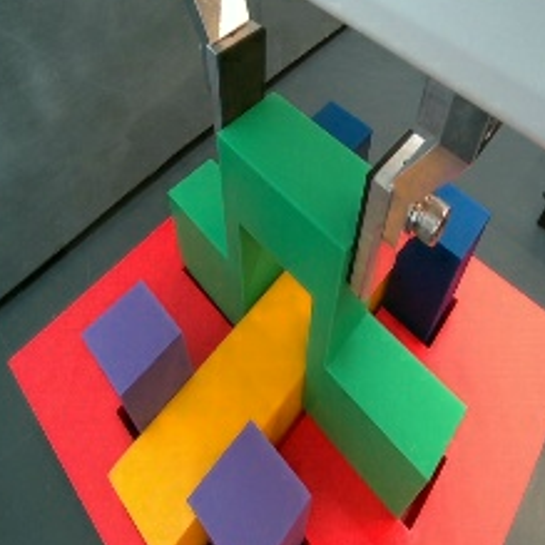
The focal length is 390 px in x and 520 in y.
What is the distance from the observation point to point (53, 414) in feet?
0.654

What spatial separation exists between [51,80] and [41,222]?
86mm

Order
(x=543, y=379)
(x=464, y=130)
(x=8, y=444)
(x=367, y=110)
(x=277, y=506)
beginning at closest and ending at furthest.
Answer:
(x=464, y=130), (x=277, y=506), (x=543, y=379), (x=8, y=444), (x=367, y=110)

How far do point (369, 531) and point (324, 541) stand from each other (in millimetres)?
21

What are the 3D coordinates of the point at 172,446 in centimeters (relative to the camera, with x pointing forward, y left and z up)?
(16.3, 4.2, -5.5)

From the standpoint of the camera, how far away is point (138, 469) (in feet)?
0.520

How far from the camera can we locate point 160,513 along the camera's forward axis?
5.92 inches

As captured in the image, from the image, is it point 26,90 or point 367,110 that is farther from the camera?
point 367,110

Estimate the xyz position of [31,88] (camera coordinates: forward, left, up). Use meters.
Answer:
(0.305, 0.189, 0.108)

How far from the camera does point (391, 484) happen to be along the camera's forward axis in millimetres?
165

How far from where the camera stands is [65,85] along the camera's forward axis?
0.317 m

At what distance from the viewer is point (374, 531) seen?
17.2 cm

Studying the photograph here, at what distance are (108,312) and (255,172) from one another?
0.077 metres

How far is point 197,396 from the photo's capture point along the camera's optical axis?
0.173 metres

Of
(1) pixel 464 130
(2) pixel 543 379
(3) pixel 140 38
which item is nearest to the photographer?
(1) pixel 464 130

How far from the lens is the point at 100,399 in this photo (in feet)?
0.667

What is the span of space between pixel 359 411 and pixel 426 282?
0.066 metres

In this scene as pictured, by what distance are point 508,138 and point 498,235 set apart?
106 millimetres

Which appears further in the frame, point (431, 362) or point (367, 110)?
point (367, 110)

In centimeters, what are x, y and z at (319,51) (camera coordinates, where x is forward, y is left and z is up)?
(46.2, -5.6, 19.6)

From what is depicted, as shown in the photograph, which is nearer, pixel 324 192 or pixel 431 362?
pixel 324 192

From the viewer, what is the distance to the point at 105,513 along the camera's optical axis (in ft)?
0.576

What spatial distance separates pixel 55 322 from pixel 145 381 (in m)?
0.104
